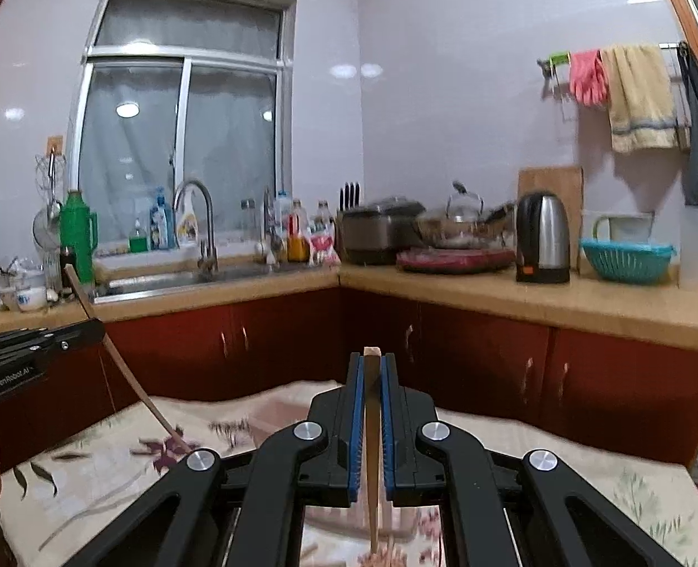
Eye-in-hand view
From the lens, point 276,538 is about 5 centimetres away.
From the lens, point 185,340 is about 86 centimetres away.
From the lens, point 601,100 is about 72 centimetres away.
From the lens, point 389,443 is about 8 centimetres away.
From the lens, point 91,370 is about 71 centimetres away.
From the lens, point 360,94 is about 178 centimetres away.
